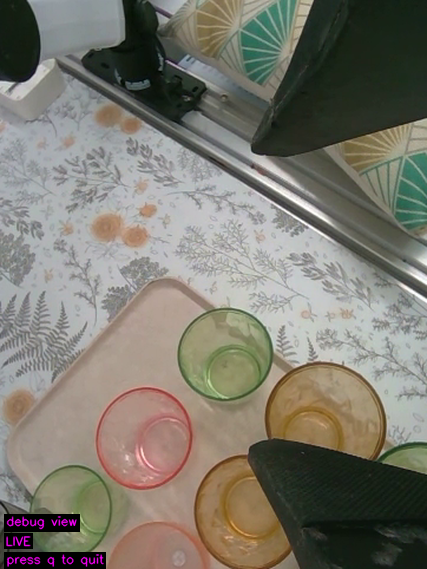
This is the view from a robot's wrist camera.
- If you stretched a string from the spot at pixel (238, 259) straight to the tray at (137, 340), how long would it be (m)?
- Somewhere around 0.149 meters.
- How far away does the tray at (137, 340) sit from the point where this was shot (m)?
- Around 0.511 meters.
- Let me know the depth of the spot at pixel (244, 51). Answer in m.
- Its depth is about 0.522 meters.
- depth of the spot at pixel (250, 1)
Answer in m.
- Approximately 0.518 meters.
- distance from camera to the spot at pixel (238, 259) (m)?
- Estimated at 0.538 meters.
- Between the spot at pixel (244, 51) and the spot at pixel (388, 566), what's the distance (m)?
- roughly 0.538 meters
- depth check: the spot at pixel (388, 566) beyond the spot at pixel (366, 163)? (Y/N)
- N
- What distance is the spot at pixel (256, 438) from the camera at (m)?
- It's 0.453 meters away.
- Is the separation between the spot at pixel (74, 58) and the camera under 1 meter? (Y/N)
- Y
